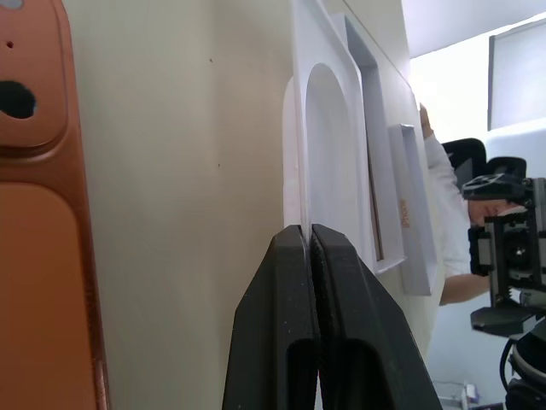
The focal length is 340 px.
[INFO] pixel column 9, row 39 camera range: 6.6 centimeters.
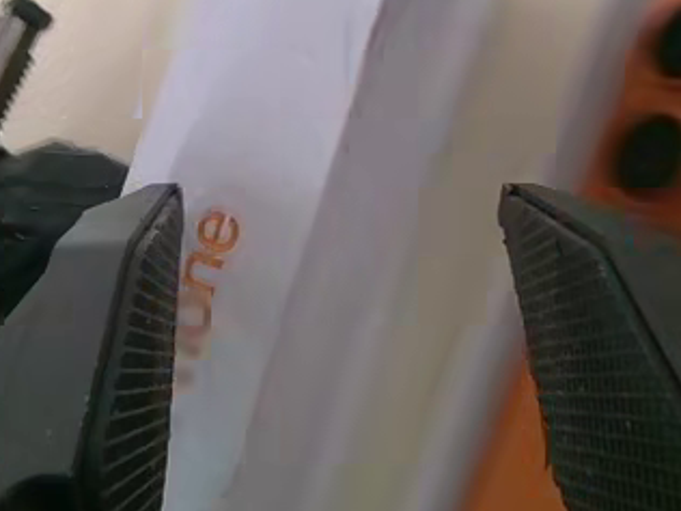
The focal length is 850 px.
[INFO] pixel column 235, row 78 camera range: 11.8 centimeters.
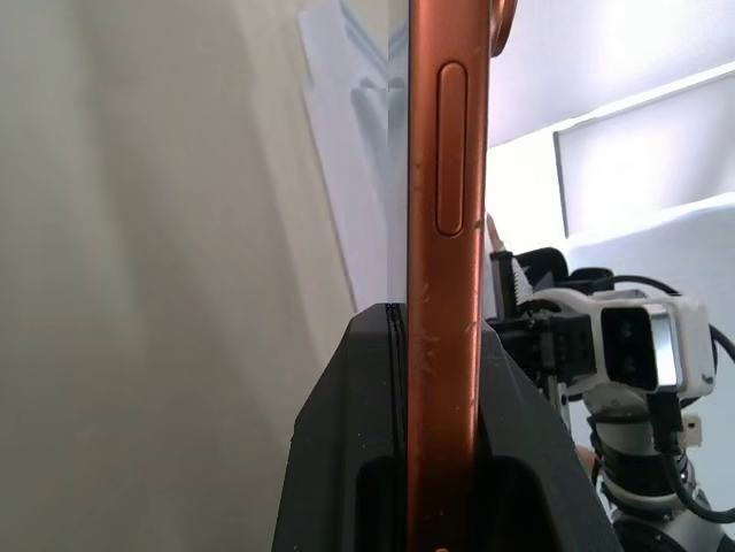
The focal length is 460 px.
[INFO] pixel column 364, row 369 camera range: 7.1 centimeters.
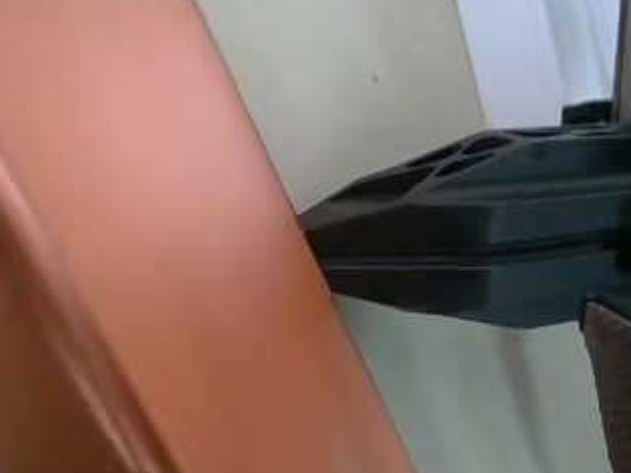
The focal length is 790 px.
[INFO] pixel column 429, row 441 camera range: 15.2 centimeters.
